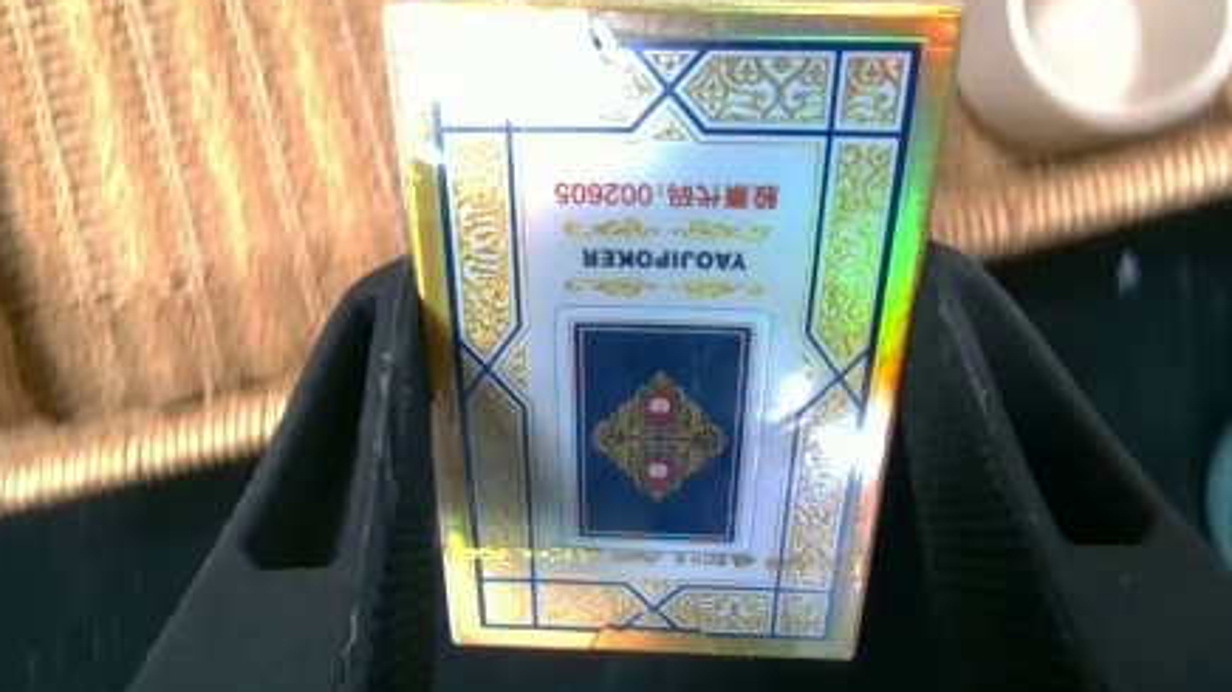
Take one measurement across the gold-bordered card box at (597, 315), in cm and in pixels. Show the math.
Actual size ≈ 5.6 cm
Endpoints: (426, 313), (906, 321)
Apparent size = sqrt((906 - 426)^2 + (321 - 313)^2) = 480 px
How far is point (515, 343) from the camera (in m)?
0.109
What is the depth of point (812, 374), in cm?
10.9
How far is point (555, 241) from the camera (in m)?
0.103
